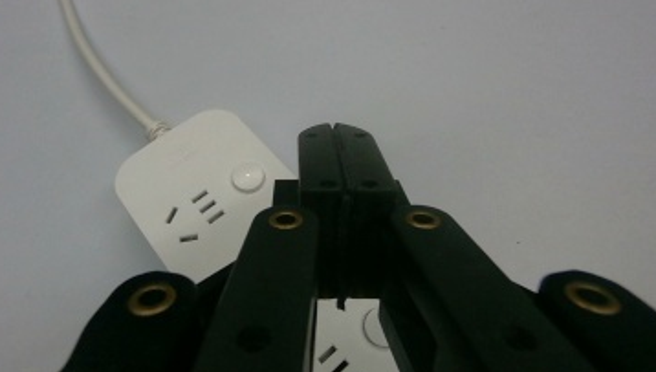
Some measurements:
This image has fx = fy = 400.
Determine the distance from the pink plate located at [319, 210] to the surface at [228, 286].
Not in this picture.
which of the surface at [526, 207] and the surface at [371, 66] does the camera see from farther away
The surface at [371, 66].
Is the power strip located at [191, 196] at a shallower depth than the surface at [495, 187]?
Yep.
